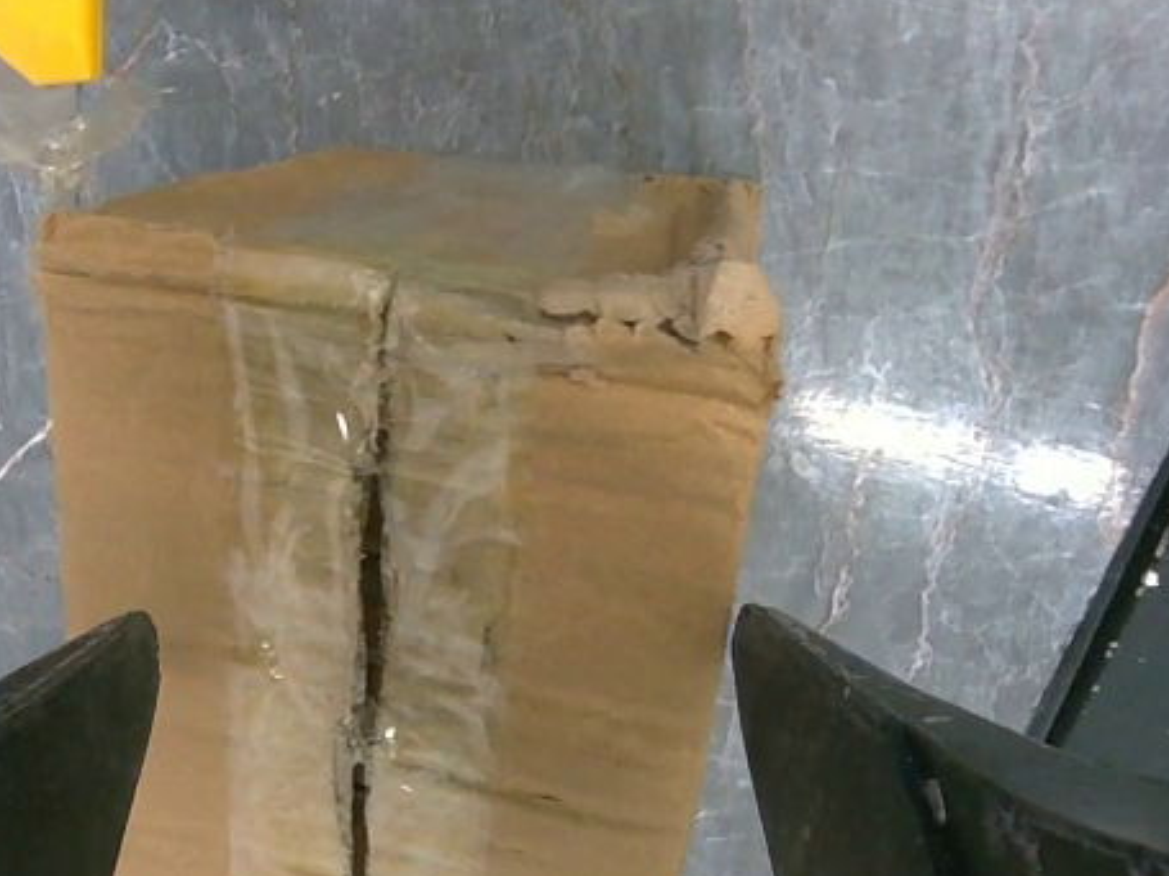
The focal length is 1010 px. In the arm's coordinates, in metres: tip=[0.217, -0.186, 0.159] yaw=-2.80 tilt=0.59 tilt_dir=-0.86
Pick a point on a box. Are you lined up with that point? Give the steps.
Box: at (620, 553)
Where the gripper would land: (455, 609)
Error right in the picture ≈ 0.025 m
Error up in the picture ≈ 0.012 m
Picture right, in the arm's axes = (cos(yaw), sin(yaw)) = (cos(-2.80), sin(-2.80)) = (-0.942, -0.335)
Picture up, in the arm's axes = (-sin(yaw), cos(yaw)) = (0.335, -0.942)
Move = error right * picture right + error up * picture up = 0.025 * (-0.942, -0.335) + 0.012 * (0.335, -0.942) = (-0.020, -0.020) m
Target = tip + move = (0.217, -0.186) + (-0.020, -0.020) = (0.197, -0.206) m
Length of the move = sqrt((-0.020)^2 + (-0.020)^2) = 0.028 m
Lined up (within 0.02 m)? 0.028 >= 0.02, so no
